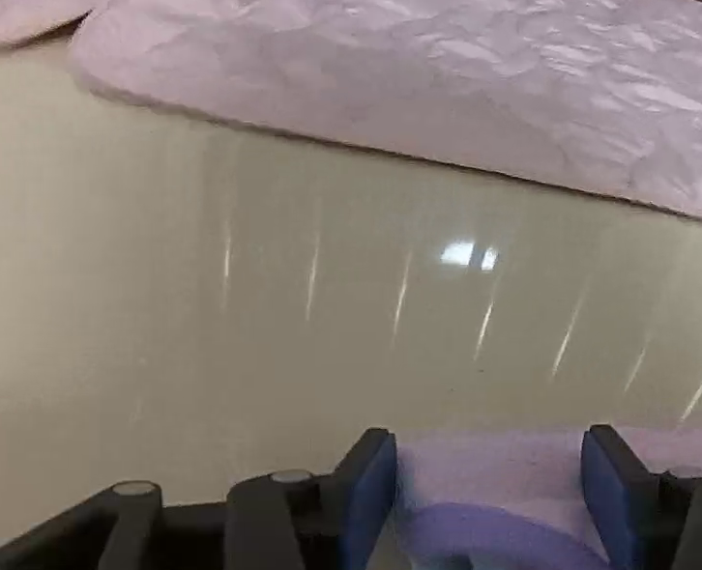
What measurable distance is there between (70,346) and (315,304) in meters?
0.07

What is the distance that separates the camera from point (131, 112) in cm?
29.7

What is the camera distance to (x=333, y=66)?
0.33 meters

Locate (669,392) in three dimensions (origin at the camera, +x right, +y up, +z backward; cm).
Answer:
(10.0, -3.5, -21.2)

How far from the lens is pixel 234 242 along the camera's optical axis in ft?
0.79

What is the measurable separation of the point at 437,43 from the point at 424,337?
226mm

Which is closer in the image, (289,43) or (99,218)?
(99,218)

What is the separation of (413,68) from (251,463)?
23.6 cm

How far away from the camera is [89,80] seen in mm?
310

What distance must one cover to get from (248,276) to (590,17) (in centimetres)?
39.4

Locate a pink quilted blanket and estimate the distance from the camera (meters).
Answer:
[541, 36], 0.435 meters

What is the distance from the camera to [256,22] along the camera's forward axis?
1.171ft

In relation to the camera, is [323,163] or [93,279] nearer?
[93,279]

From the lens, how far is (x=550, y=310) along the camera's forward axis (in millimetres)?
236

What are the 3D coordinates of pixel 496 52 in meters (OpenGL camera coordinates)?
(0.080, 0.132, -0.390)

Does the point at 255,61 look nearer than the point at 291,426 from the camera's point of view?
No

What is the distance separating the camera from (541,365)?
0.706 feet

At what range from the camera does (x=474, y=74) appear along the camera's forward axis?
361mm
